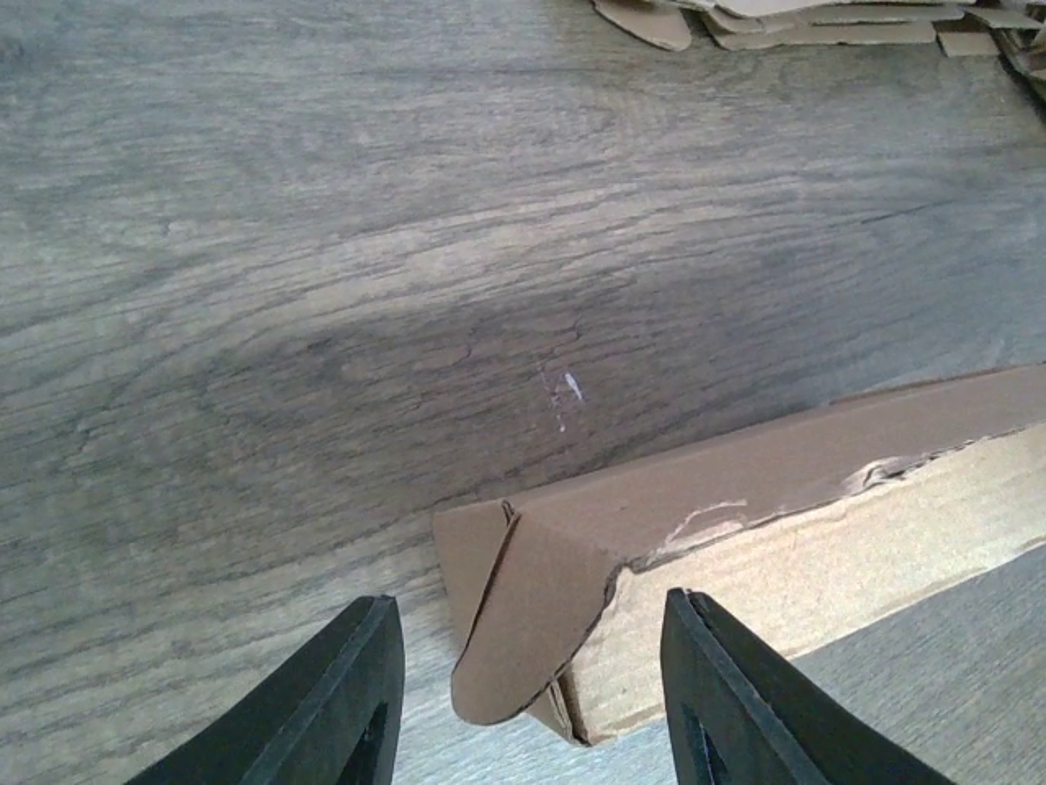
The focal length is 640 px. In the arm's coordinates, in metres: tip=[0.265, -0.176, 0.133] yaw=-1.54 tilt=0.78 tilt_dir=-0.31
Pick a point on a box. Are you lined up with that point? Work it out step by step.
Box: at (950, 473)
Spot straight below the gripper: (497, 625)
Gap right in the picture ≈ 0.128 m
Gap up in the picture ≈ 0.034 m
Picture right, in the arm's axes = (cos(yaw), sin(yaw)) = (cos(-1.54), sin(-1.54)) = (0.031, -1.000)
Picture up, in the arm's axes = (-sin(yaw), cos(yaw)) = (1.000, 0.031)
Move = gap right * picture right + gap up * picture up = 0.128 * (0.031, -1.000) + 0.034 * (1.000, 0.031) = (0.038, -0.127) m
Target = tip + move = (0.265, -0.176) + (0.038, -0.127) = (0.303, -0.303) m
Distance to move = sqrt(0.038^2 + (-0.127)^2) = 0.133 m
Lined up (within 0.02 m)? 0.133 >= 0.02, so no
